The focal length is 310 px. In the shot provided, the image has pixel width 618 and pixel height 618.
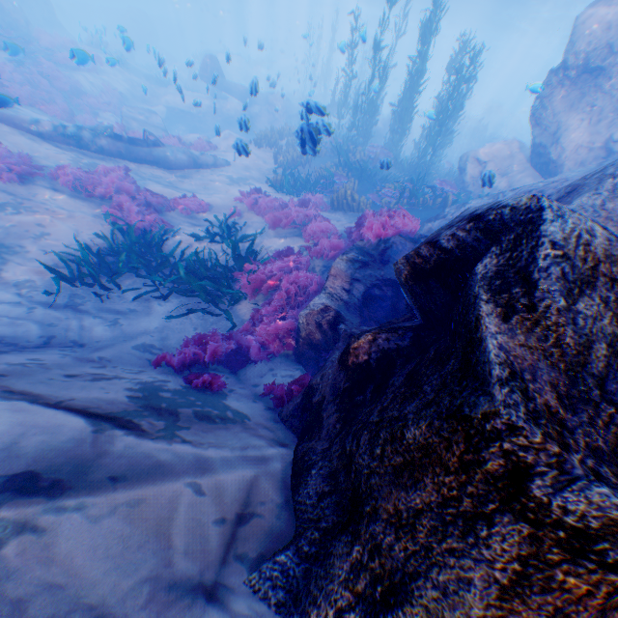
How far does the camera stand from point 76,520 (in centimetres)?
137

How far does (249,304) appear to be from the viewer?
686 cm

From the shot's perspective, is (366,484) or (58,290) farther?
(58,290)

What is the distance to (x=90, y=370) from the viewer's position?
12.1 feet

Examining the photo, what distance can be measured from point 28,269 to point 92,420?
20.0 ft

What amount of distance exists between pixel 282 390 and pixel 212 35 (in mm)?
70271

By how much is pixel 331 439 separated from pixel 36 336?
5.34 m

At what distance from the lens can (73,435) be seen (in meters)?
1.94

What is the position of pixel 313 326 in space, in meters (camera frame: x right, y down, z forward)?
(0.07, 0.29, 5.02)

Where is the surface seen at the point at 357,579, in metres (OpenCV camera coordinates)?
(0.23, 1.30, 1.48)

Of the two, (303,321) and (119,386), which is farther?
(303,321)

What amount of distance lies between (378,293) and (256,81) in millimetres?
7659

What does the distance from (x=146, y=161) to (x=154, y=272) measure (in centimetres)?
809

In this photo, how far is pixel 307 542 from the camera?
1.80m

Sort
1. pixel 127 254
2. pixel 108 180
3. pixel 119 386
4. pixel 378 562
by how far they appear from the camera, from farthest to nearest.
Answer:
pixel 108 180 → pixel 127 254 → pixel 119 386 → pixel 378 562

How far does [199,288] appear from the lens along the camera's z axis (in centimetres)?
631

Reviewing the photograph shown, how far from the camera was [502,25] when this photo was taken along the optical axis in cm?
4109

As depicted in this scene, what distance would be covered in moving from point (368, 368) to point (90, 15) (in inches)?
2894

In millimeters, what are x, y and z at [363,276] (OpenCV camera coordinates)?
(1009, -598, 5715)

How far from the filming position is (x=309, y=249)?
26.6ft

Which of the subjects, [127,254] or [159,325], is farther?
[127,254]

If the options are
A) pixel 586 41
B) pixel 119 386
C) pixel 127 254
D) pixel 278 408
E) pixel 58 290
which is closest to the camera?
pixel 119 386

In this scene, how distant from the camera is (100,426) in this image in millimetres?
2160
